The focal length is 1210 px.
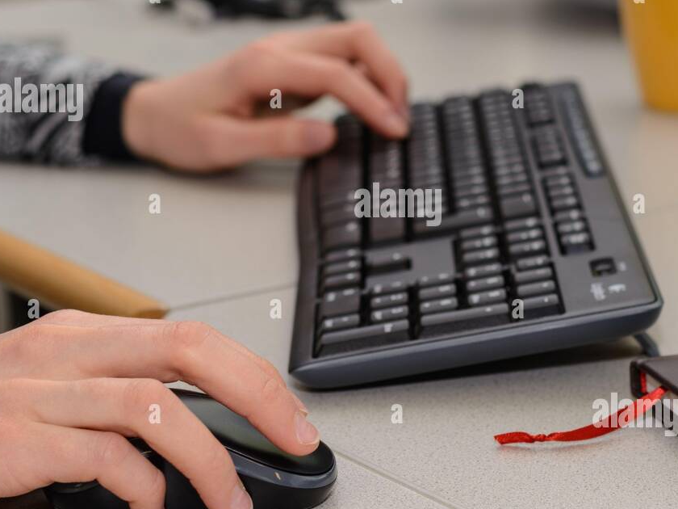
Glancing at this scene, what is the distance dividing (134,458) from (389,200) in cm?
30

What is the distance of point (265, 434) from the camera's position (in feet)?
1.51

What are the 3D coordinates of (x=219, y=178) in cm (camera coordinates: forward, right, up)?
(86, -8, 5)

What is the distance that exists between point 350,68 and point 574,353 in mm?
324

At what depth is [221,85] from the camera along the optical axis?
2.76ft

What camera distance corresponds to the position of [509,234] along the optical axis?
0.62 meters

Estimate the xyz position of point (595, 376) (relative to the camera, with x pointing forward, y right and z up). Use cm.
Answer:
(55, 12, -6)

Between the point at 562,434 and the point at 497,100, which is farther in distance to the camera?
the point at 497,100

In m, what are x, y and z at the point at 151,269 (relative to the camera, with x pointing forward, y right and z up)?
(0.69, -0.11, -0.01)

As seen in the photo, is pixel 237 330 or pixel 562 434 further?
pixel 237 330

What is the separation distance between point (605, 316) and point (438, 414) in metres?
0.09

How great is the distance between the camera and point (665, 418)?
19.7 inches

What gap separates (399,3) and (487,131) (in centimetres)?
59

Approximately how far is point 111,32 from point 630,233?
0.81m

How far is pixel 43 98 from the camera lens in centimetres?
93

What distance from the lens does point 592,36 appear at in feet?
3.88

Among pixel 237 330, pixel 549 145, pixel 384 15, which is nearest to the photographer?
pixel 237 330

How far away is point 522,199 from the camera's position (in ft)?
2.15

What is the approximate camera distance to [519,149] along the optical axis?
744mm

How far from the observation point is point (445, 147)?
30.9 inches

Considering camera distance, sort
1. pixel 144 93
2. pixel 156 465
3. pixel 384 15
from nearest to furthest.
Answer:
pixel 156 465 < pixel 144 93 < pixel 384 15

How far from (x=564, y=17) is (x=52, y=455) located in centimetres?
95

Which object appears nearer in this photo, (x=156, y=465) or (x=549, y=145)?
(x=156, y=465)
